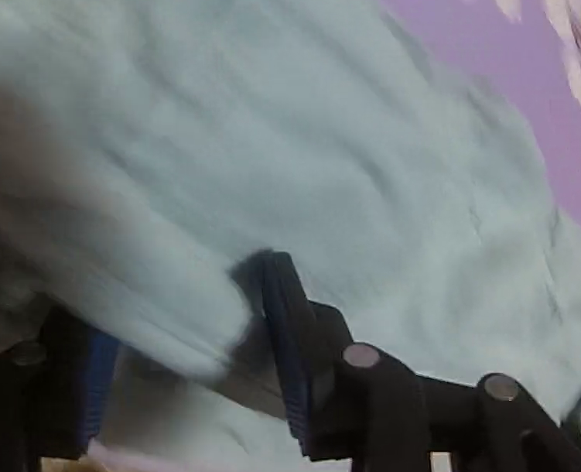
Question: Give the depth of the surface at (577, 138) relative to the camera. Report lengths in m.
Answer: 0.442 m

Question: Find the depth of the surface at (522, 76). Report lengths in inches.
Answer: 13.6 in

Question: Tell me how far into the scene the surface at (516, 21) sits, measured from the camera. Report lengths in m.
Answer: 0.357 m

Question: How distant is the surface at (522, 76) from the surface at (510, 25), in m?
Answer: 0.046 m

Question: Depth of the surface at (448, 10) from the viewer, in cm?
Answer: 27.2 cm

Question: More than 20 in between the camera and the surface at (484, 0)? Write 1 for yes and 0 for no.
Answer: 0

